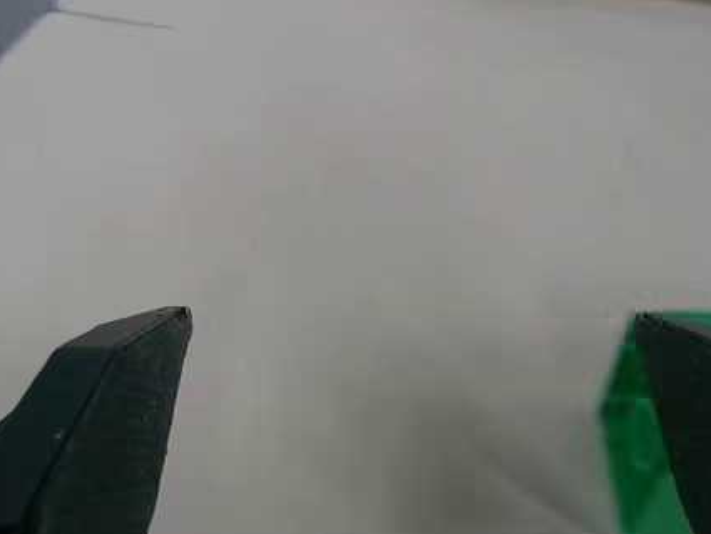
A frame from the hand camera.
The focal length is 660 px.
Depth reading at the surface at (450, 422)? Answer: Roughly 0.134m from the viewpoint.
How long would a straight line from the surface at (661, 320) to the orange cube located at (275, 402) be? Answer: I'd need a view that shows the orange cube, and this one doesn't.
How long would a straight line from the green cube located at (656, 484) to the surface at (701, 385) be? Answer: That's roughly 0.028m.
